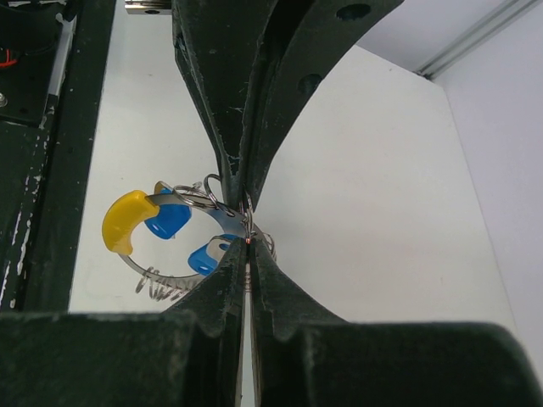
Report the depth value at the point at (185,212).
Approximately 18.5 centimeters

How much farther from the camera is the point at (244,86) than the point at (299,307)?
Approximately 2.9 centimeters

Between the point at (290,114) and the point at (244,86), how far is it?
Approximately 2.3 centimeters

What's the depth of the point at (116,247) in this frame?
Approximately 20.9 centimeters

